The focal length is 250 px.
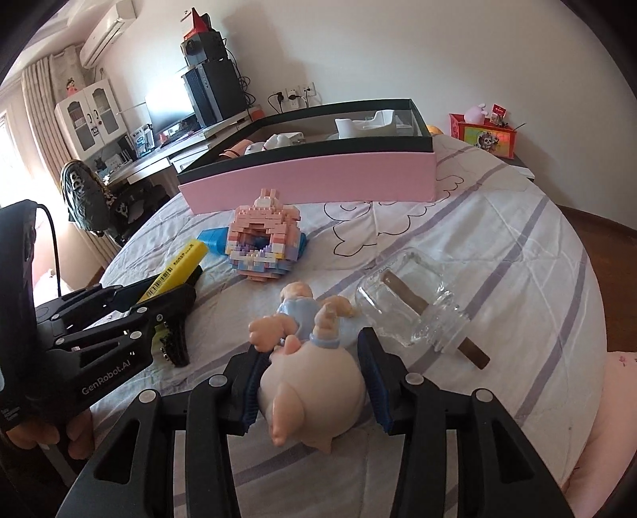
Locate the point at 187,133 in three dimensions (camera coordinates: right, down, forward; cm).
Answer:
(-78.8, -86.9, 119.9)

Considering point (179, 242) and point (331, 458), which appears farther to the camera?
point (179, 242)

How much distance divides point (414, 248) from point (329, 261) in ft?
0.193

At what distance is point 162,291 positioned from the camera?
0.496 feet

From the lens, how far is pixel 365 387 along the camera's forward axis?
0.083 metres

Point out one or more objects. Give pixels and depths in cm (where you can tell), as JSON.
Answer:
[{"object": "brown stick", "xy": [473, 353], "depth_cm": 8.9}, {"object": "pig figurine", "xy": [311, 375], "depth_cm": 7.7}, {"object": "glass jar", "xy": [410, 302]}]

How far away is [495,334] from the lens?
9.8cm

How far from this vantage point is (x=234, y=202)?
0.254m

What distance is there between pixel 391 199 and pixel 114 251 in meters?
2.562

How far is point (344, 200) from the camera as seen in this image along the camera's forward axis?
0.710ft

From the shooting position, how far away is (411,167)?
173 millimetres

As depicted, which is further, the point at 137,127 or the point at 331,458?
the point at 137,127

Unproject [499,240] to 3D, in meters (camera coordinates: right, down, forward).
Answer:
(0.132, -0.023, 0.138)

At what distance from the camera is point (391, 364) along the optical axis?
0.082 metres

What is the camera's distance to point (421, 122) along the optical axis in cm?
19.7

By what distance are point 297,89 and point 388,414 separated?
151.5cm

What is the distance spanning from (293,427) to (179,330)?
11.6cm

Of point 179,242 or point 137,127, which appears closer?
point 179,242
